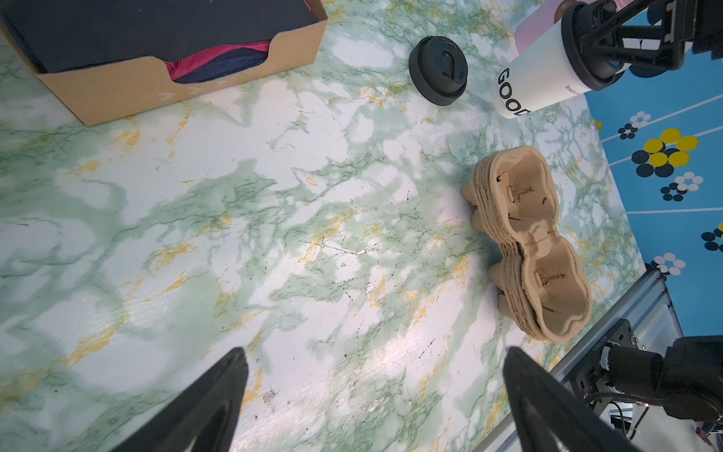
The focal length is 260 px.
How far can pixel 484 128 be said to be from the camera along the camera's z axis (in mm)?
400

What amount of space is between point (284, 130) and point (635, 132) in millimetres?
744

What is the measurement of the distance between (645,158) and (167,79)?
0.84 meters

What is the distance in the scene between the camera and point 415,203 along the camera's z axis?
1.061 feet

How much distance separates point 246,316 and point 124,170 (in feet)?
0.47

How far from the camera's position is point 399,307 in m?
0.29

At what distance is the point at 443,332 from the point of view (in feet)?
1.03

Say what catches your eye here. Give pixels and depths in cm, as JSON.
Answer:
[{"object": "cardboard box", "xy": [116, 89], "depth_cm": 18.5}, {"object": "white paper cup", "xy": [531, 81], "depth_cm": 30.0}, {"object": "black lid", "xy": [584, 52], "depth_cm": 24.6}, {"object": "brown two-cup pulp carrier", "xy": [531, 244], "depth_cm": 30.1}, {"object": "black napkin", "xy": [145, 21], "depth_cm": 18.4}]

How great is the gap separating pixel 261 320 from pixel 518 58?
406 millimetres

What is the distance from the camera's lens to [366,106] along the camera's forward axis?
12.34 inches

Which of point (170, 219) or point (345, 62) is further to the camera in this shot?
point (345, 62)

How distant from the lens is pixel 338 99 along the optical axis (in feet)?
0.98

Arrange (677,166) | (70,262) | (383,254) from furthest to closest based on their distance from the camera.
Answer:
(677,166) > (383,254) > (70,262)

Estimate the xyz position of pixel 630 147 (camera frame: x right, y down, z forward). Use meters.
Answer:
(0.602, -0.164, 0.559)

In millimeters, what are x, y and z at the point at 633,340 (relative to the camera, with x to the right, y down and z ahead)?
(488, 193, 464)

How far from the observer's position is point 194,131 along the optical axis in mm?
234

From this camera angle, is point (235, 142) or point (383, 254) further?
point (383, 254)

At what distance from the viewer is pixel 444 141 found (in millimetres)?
360
